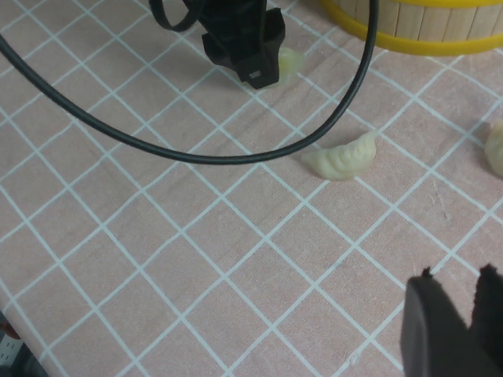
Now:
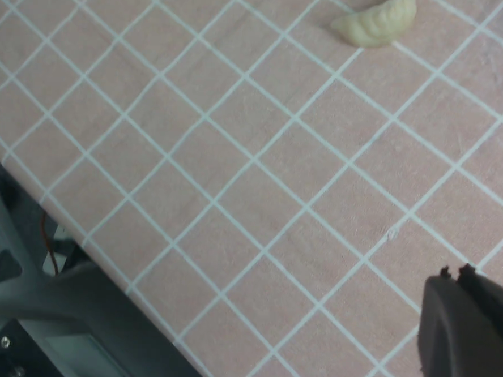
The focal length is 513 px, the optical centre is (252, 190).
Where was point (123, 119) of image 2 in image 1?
[101, 230]
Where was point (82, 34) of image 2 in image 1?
[70, 149]
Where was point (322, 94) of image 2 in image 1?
[291, 219]
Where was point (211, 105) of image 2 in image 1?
[188, 221]
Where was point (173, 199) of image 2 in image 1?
[142, 311]
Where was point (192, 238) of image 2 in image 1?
[157, 352]
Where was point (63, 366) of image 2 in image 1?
out of view
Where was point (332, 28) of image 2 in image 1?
[302, 161]
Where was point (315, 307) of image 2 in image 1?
out of view
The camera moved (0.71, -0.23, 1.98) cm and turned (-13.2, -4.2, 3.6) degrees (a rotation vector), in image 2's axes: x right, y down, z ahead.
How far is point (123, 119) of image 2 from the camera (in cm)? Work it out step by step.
Match in image 1: (101, 230)
Lens distortion: small
Without the rotation = (101, 230) rotated by (13.2, 4.2, -3.6) degrees = (139, 120)
Shift in x = 139 − 123 = 16 px
Pixels from centre = 139 − 252 = -113 px
Depth = (focal length × move right − pixels from centre × move ahead) / shift = (513 × 0.71 − (-113) × 1.98) / 16 = (364.23 − (-223.74)) / 16 = 587.97 / 16 = 36.7 cm
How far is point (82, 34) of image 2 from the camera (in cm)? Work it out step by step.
Match in image 1: (70, 149)
Lens distortion: small
Without the rotation = (70, 149) rotated by (13.2, 4.2, -3.6) degrees = (99, 39)
Shift in x = 99 − 82 = 17 px
Pixels from centre = 99 − 252 = -153 px
Depth = (focal length × move right − pixels from centre × move ahead) / shift = (513 × 0.71 − (-153) × 1.98) / 17 = (364.23 − (-302.94)) / 17 = 667.17 / 17 = 39.2 cm
